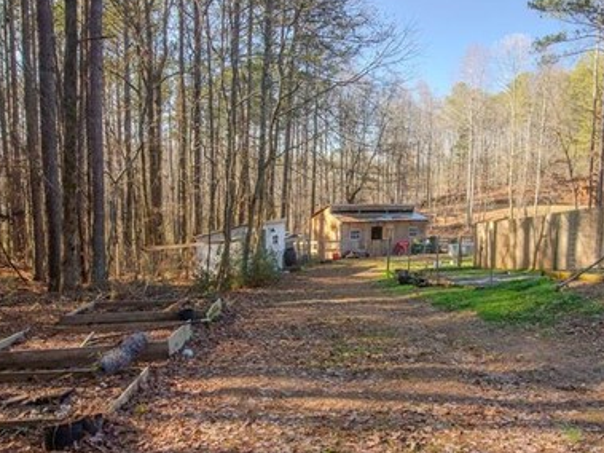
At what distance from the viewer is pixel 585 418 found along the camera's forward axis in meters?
4.97

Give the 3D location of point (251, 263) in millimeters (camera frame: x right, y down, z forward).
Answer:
(-1522, 1157, 16119)

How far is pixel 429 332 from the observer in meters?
9.69

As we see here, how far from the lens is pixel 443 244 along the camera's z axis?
38.5 metres

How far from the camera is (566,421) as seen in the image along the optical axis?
4.93 metres

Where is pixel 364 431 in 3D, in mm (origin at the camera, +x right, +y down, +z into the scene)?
(601, 1957, 4927)

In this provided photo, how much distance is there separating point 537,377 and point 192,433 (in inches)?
170

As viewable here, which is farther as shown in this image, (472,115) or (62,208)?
(472,115)

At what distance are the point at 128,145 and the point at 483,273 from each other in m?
14.4

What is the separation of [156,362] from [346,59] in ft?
38.6

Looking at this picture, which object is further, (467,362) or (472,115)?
(472,115)

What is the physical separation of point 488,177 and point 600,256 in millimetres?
48062

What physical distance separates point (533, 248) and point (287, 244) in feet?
45.5

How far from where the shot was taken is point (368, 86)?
1700 cm

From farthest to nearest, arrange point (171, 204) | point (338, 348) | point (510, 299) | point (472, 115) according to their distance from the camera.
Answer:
point (472, 115), point (171, 204), point (510, 299), point (338, 348)

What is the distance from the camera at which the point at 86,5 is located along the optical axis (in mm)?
16006

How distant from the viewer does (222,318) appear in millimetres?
10620

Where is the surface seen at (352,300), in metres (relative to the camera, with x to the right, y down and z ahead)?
(1.46, 2.09, 14.59)

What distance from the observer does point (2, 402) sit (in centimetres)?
553

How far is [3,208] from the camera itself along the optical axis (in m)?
22.8

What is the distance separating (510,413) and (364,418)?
1.51 m

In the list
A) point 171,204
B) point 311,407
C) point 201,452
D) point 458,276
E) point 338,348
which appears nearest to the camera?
point 201,452

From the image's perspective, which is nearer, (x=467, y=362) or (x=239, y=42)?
(x=467, y=362)
